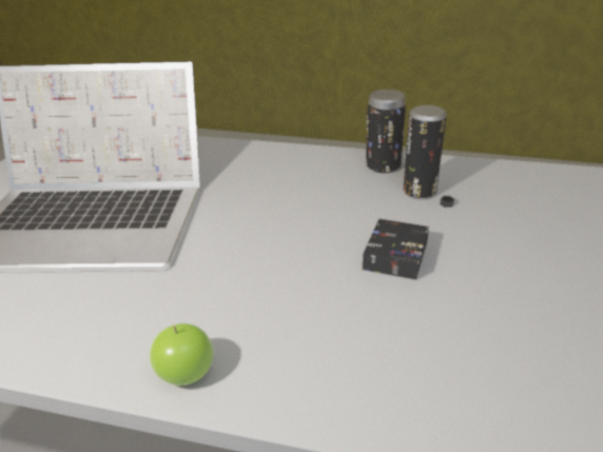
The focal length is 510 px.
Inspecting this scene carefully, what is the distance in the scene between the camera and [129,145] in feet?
2.718

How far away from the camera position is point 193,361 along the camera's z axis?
48.1 cm

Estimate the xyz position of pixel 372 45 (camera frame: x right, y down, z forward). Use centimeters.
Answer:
(38.6, -96.8, 280.1)

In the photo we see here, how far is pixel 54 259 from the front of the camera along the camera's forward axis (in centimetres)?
68.0

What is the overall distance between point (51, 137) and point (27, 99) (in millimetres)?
66

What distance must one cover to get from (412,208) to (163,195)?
0.388 meters

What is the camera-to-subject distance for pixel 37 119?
0.830 metres

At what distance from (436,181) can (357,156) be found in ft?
0.622

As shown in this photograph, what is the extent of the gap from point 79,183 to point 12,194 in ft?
0.349

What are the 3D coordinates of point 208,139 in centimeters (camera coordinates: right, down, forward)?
(-18.2, -16.8, 101.8)

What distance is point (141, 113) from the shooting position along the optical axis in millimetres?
820

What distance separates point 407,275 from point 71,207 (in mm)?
519

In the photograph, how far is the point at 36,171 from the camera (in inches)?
33.18

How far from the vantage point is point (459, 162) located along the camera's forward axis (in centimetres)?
89.2

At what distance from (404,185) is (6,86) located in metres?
0.641

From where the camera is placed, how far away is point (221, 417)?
474 millimetres

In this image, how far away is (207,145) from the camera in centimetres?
99.3

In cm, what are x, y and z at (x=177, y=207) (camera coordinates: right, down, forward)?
(-18.7, -2.8, 78.1)
